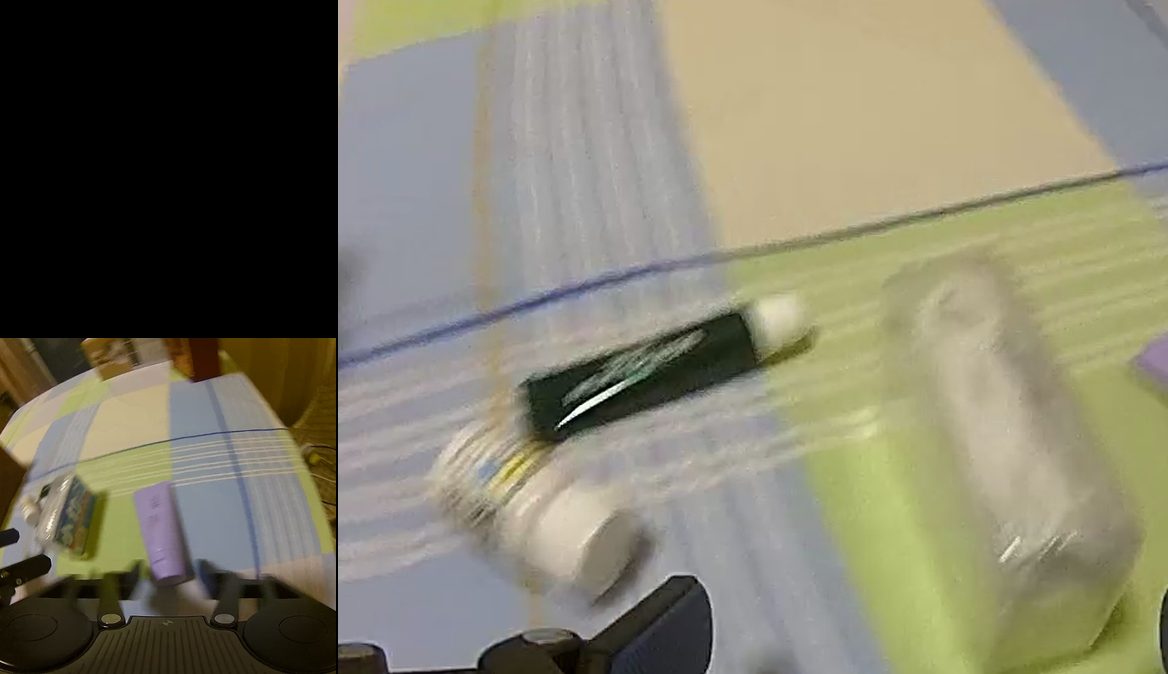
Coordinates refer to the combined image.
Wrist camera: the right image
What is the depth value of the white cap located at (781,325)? approx. 248mm
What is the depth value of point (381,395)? approx. 251mm
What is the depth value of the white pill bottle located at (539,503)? approx. 199mm
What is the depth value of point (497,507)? approx. 199mm
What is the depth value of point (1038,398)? approx. 178mm
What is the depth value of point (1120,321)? approx. 260mm
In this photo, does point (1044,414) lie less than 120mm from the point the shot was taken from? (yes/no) no
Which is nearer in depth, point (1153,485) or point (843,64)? point (1153,485)
